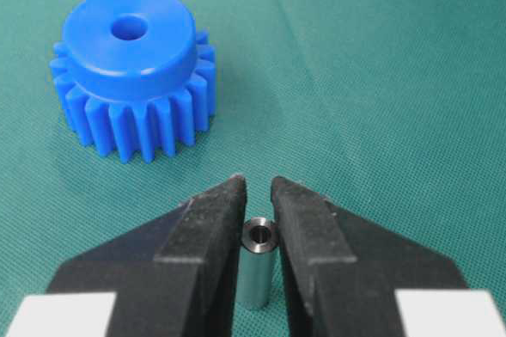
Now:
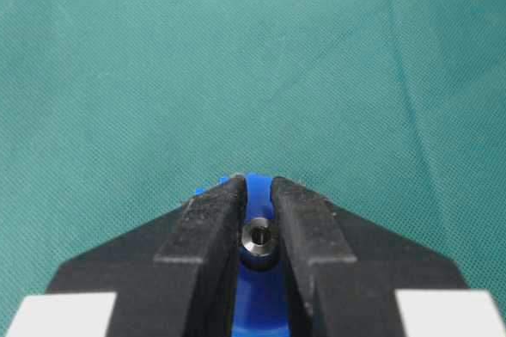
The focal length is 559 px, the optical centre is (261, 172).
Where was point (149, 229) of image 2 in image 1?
on the gripper
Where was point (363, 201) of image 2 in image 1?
[234, 42]
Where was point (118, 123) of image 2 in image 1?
[25, 9]
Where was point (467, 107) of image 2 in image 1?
out of view
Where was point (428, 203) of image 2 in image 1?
[288, 38]
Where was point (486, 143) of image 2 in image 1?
out of view
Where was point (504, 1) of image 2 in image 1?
out of view
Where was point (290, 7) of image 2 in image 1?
out of view
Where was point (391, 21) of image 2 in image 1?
out of view
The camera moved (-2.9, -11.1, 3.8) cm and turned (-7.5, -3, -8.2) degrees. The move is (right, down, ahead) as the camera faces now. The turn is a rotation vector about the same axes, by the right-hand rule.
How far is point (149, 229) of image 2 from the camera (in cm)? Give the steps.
In image 1: it moves with the camera, so can't triangulate
Depth ≈ 10.1 cm
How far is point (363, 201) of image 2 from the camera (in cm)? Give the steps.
In image 1: (234, 42)
Lens distortion: small
Without the rotation = (234, 42) rotated by (7.5, 3, 8.2) degrees = (288, -38)
Disparity in y = -38 − 201 = -239 px
Pixels from centre = -38 − 172 = -210 px
Depth = (focal length × move down − pixels from centre × move ahead) / disparity = (559 × (-11.1) − (-210) × 3.8) / (-239) = (-6204.9 − (-798)) / (-239) = -5406.9 / (-239) = 22.6 cm
